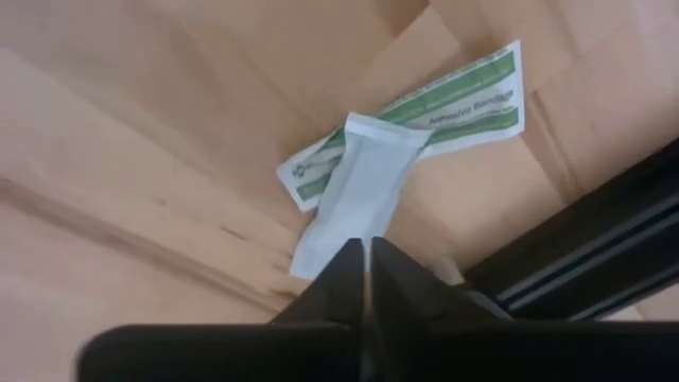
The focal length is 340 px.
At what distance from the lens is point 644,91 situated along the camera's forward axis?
0.13 meters

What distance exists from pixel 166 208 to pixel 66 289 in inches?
2.64

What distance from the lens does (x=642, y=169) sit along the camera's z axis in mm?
145

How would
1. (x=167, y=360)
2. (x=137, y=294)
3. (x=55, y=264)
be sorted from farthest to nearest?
(x=137, y=294), (x=55, y=264), (x=167, y=360)

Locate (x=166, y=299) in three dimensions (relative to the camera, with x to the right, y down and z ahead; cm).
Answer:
(-8.4, 5.2, 16.8)

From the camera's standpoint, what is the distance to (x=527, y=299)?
0.17m

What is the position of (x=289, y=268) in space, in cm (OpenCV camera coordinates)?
(-2.3, 3.6, 16.4)

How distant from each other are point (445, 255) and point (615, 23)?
11.1 cm

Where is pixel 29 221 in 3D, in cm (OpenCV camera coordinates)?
(-11.6, 1.1, 12.9)

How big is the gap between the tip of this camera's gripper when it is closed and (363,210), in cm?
3.4

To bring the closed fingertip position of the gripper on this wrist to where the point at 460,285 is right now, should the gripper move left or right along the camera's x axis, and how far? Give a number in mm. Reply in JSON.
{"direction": "right", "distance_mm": 48}

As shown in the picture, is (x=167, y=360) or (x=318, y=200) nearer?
(x=167, y=360)

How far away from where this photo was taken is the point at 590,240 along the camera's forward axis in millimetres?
150

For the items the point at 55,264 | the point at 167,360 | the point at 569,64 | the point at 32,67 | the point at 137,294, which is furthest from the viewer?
the point at 137,294

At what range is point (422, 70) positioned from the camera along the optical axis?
11.7 centimetres

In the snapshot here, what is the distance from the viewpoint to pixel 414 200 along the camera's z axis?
149mm

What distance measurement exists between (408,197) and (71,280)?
15.1 cm

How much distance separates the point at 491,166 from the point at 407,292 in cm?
9.1

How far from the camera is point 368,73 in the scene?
0.376ft

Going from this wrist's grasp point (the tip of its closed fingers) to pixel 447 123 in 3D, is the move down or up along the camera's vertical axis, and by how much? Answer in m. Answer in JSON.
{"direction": "up", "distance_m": 0.043}

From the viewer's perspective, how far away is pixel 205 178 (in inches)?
5.11

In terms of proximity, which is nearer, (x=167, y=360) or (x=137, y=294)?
(x=167, y=360)

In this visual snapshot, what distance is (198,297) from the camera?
17.0cm

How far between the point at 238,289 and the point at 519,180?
13.9 centimetres

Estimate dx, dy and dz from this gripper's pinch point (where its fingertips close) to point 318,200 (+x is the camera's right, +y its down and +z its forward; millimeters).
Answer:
(-18, -16, 29)
